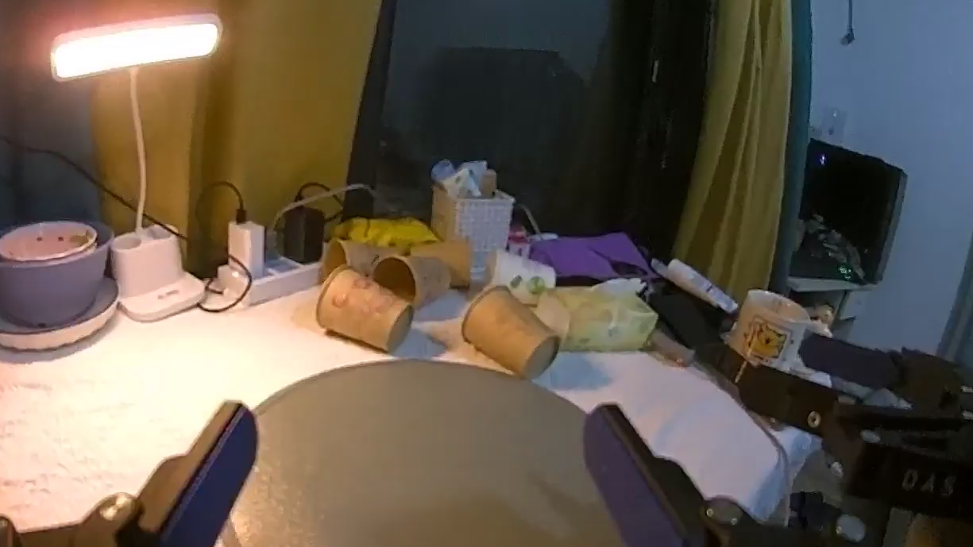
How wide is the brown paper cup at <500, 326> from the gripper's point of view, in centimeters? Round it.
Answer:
6
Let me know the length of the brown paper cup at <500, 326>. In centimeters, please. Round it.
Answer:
10
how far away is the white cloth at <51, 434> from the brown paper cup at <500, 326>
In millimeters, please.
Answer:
414
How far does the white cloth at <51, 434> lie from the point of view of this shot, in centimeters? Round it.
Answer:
28
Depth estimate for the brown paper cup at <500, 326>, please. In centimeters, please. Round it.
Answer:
47
